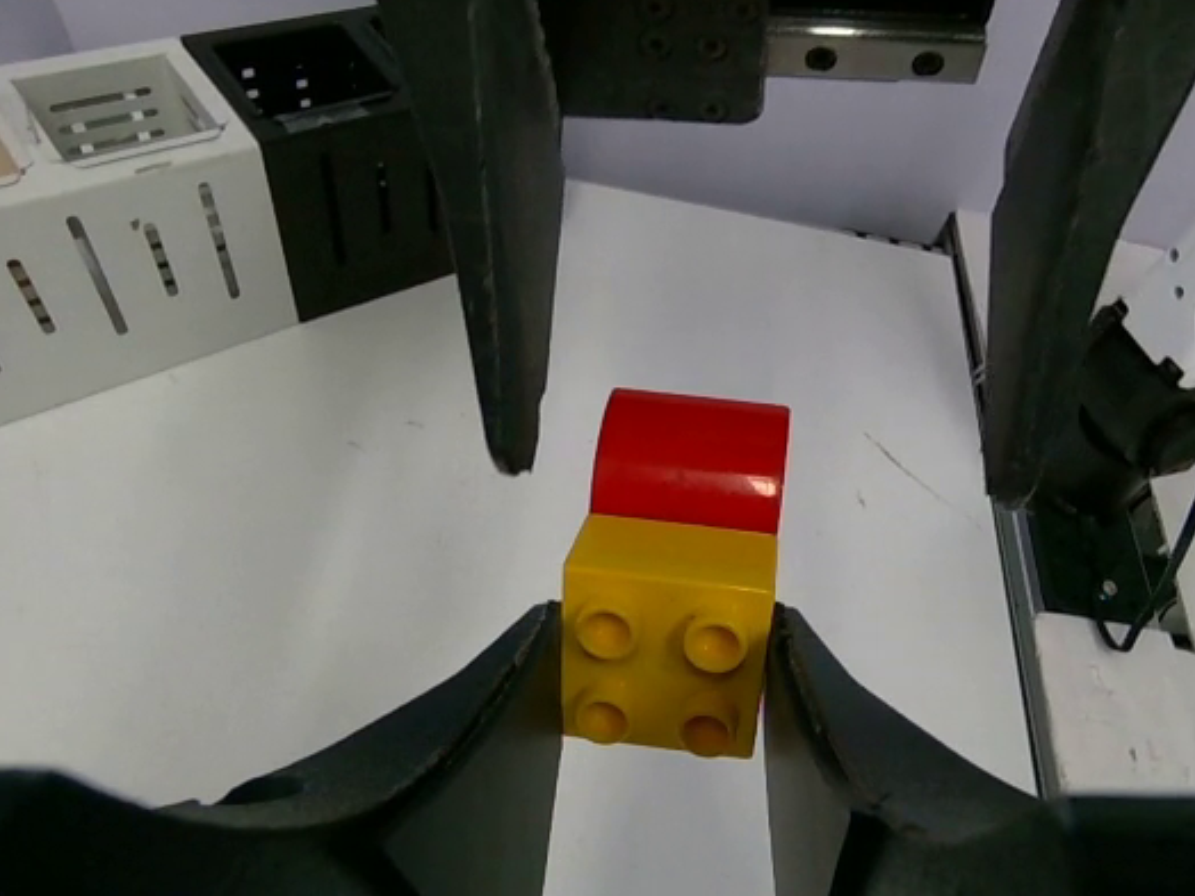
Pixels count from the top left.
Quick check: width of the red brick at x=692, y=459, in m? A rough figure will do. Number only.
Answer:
0.03
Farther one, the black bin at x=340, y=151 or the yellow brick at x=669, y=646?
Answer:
black bin
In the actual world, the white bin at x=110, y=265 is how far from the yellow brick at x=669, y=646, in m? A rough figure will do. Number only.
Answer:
0.46
